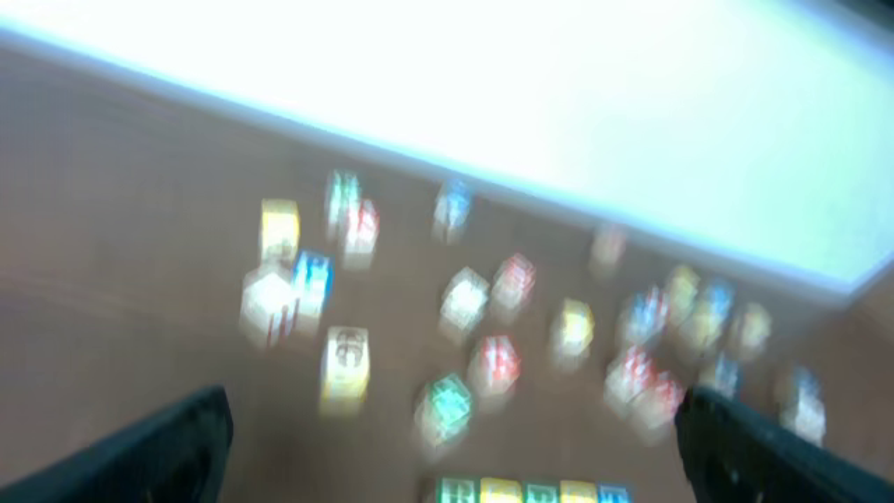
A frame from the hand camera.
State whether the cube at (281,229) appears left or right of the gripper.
Left.
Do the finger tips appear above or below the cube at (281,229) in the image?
Below.
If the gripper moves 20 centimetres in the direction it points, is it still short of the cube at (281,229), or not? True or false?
True.
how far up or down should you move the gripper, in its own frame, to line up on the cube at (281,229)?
Down 8.3 centimetres.
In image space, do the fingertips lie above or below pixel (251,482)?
Above.
